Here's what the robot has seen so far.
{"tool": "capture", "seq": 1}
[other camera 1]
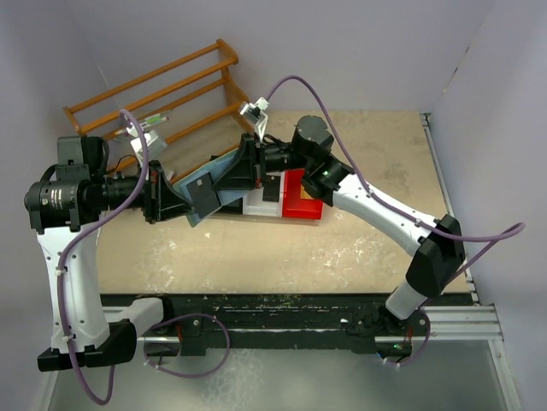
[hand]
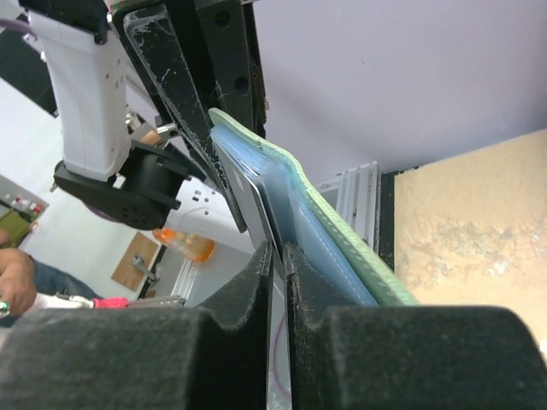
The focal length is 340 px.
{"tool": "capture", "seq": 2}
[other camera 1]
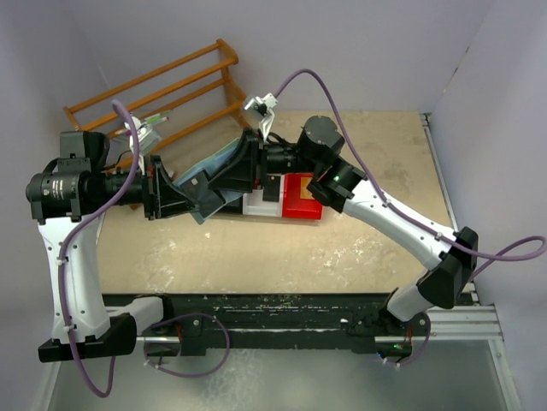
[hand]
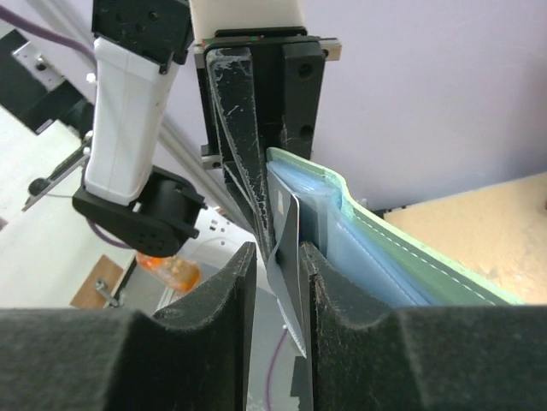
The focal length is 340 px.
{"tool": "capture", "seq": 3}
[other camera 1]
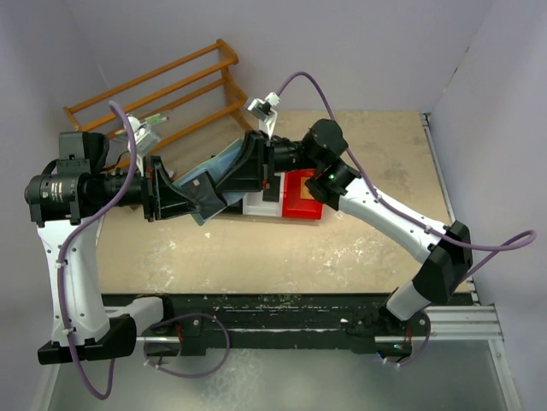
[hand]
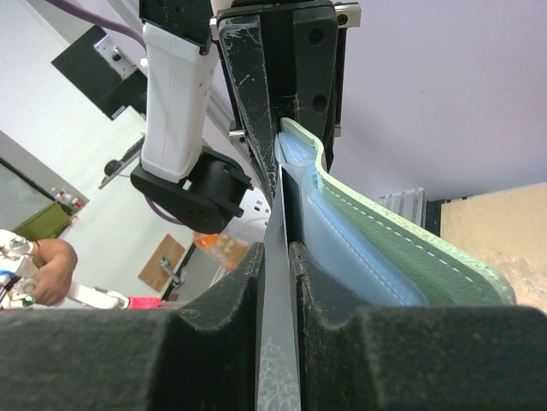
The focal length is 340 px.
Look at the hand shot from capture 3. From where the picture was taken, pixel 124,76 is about 1043 mm away.
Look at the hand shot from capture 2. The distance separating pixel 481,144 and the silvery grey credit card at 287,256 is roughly 576 mm.
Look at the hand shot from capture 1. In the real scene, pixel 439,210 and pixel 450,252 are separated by 85 mm, point to point.
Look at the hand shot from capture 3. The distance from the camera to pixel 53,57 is 2435 mm.
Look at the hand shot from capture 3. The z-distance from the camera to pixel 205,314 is 71 mm.
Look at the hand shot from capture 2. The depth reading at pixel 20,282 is 2143 mm.
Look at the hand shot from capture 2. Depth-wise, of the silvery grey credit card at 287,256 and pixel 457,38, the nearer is the silvery grey credit card at 287,256.
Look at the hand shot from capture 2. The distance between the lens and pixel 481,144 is 599 mm.
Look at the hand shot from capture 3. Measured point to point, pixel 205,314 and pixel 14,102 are 2879 mm apart.
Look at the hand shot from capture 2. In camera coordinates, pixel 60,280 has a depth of 2336 mm.
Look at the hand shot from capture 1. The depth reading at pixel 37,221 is 2251 mm.
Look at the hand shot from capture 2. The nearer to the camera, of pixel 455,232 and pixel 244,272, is pixel 244,272.
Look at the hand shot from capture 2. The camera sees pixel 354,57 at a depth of 539 mm.
